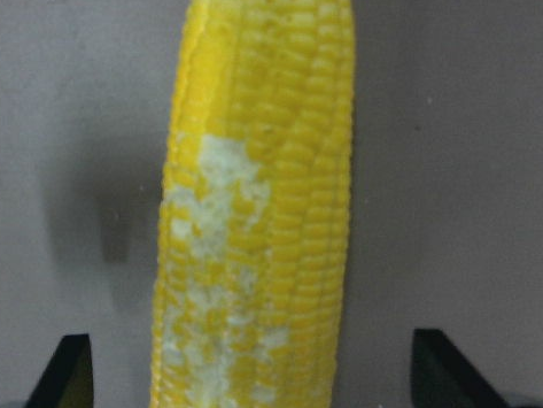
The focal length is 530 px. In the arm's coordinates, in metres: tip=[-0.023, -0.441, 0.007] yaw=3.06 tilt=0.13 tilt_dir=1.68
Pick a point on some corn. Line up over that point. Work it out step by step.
Corn: at (255, 207)
Spot straight below the gripper: (247, 346)
Error right in the picture ≈ 0.000 m
Error up in the picture ≈ 0.054 m
Picture right, in the arm's axes = (cos(yaw), sin(yaw)) = (cos(3.06), sin(3.06)) = (-0.997, 0.082)
Picture up, in the arm's axes = (-sin(yaw), cos(yaw)) = (-0.082, -0.997)
Move = error right × picture right + error up × picture up = 0.000 × (-0.997, 0.082) + 0.054 × (-0.082, -0.997) = (-0.004, -0.054) m
Target = tip + move = (-0.023, -0.441) + (-0.004, -0.054) = (-0.027, -0.495) m
Length of the move = √((-0.004)² + (-0.054)²) = 0.054 m
Lined up before the move (within 0.02 m)? 0.054 ≥ 0.02, so no
